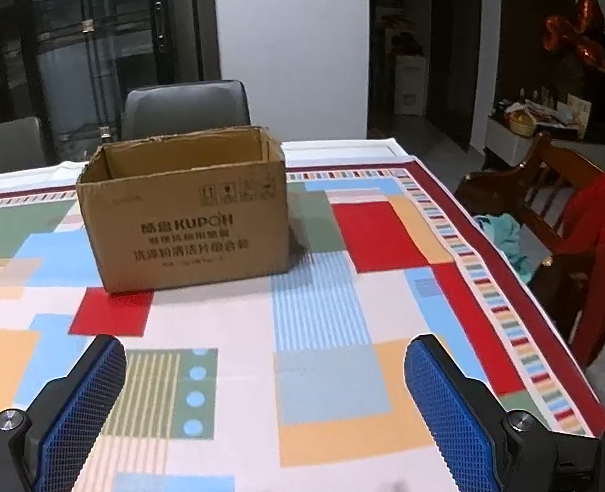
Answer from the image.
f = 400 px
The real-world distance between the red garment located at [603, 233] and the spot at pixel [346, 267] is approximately 50.3 cm.
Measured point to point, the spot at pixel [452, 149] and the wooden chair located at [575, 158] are 234.3 cm apart.
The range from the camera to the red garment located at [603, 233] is 57.1 cm.
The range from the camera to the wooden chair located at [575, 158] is 70.3 cm.
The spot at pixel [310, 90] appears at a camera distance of 150.9 cm.
